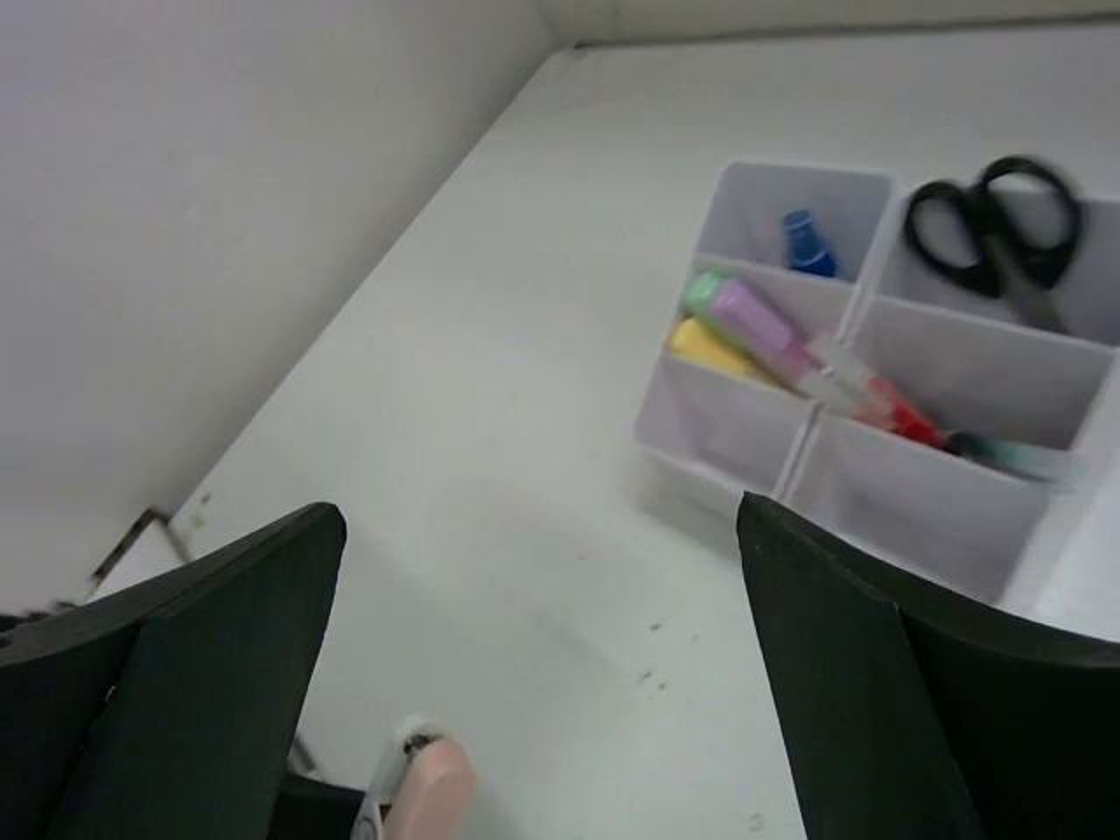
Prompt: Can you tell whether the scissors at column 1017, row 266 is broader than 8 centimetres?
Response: no

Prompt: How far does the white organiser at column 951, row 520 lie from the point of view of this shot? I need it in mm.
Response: 309 millimetres

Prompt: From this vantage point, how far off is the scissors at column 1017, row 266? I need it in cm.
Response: 27.8 centimetres

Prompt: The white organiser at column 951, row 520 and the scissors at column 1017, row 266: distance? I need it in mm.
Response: 112 millimetres

